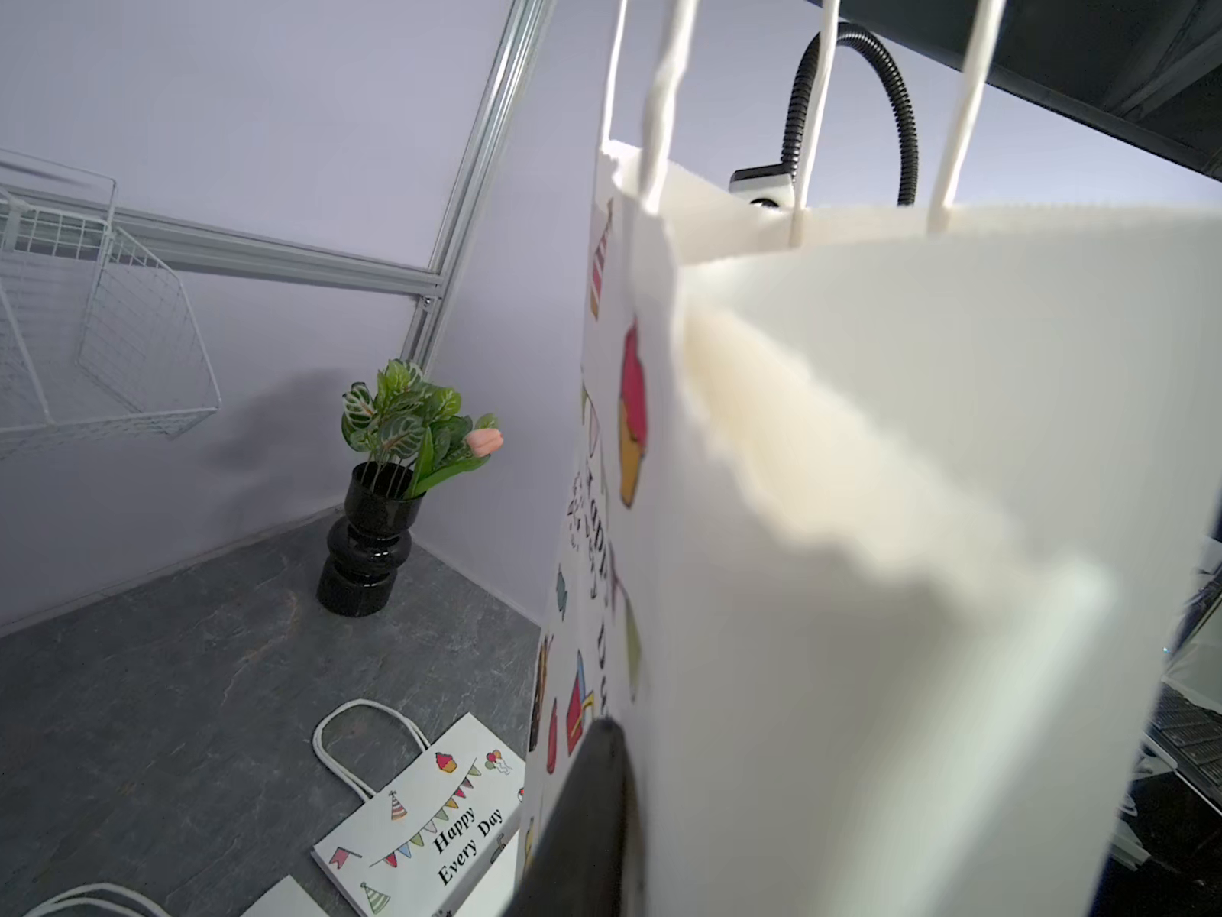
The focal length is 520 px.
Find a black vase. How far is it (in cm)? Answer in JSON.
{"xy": [368, 539], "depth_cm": 66.6}
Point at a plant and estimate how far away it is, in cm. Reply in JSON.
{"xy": [403, 425], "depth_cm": 65.8}
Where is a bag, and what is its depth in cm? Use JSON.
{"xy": [408, 854], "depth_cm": 48.7}
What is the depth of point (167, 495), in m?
0.597
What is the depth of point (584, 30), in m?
0.736
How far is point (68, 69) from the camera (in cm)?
37.9
